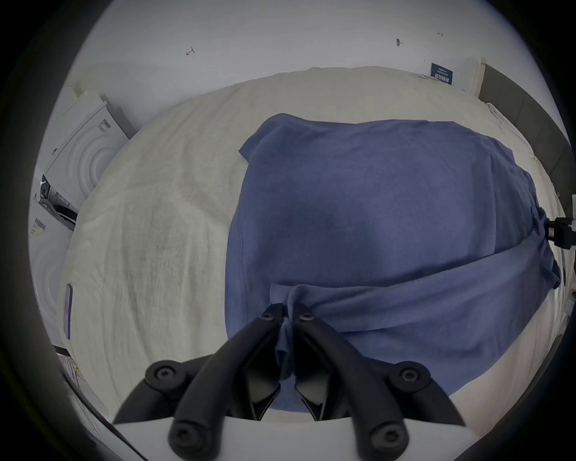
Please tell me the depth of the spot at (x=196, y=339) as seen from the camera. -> 0.119 m.
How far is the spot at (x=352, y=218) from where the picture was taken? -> 0.146 m.
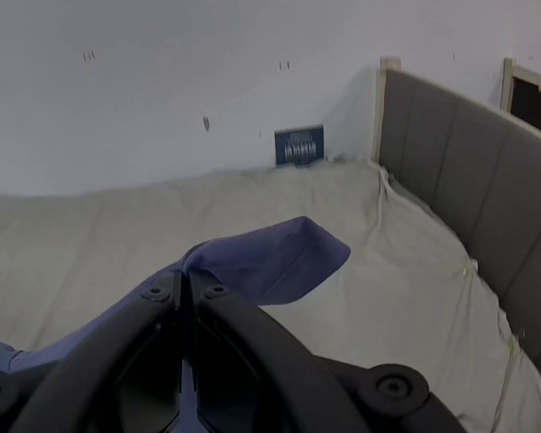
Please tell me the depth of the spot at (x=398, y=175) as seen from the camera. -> 0.842 m.
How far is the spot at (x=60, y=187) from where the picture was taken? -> 0.891 m.
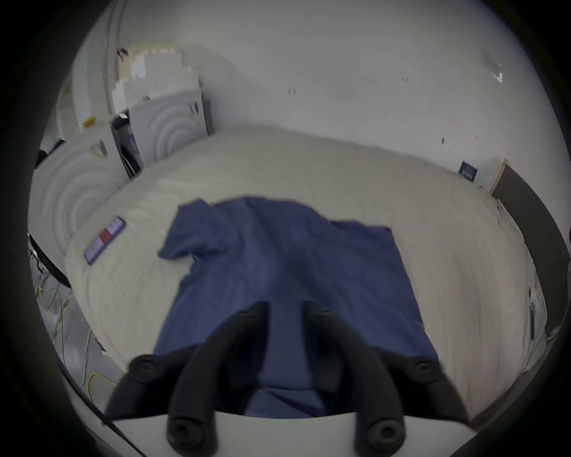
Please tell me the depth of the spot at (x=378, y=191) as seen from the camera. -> 0.435 m.
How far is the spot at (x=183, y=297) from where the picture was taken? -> 0.220 m.
